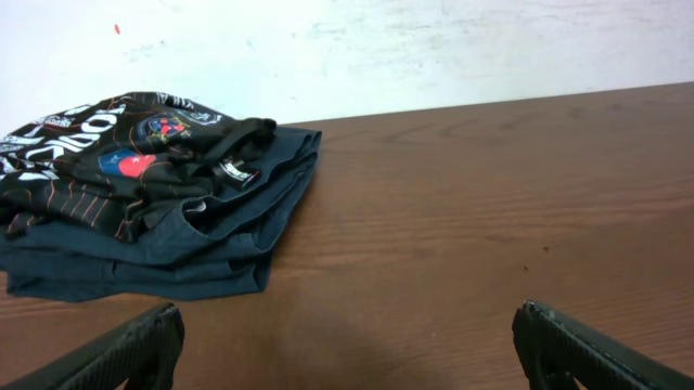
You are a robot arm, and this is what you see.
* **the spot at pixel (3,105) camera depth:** 51.4 centimeters.
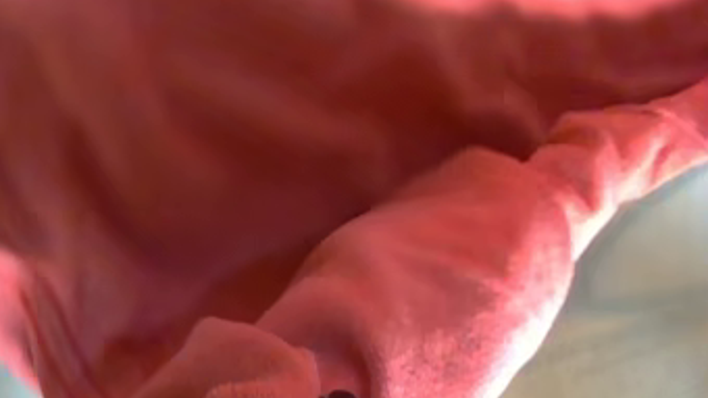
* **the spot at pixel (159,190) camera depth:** 18.1 centimeters.
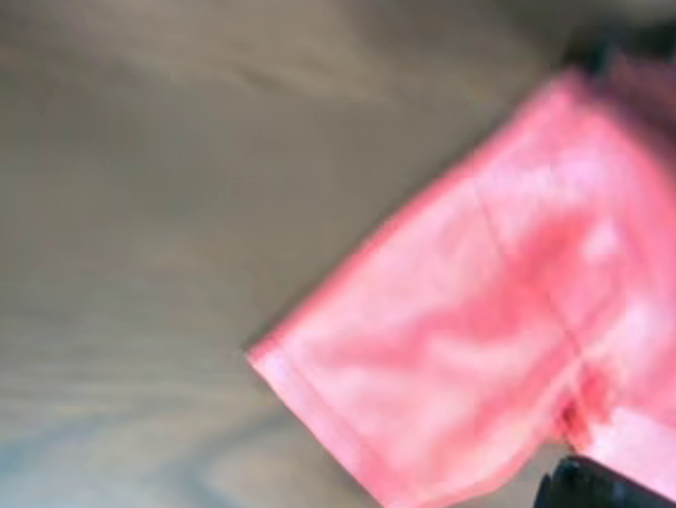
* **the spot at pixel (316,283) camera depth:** 45.5 centimeters.
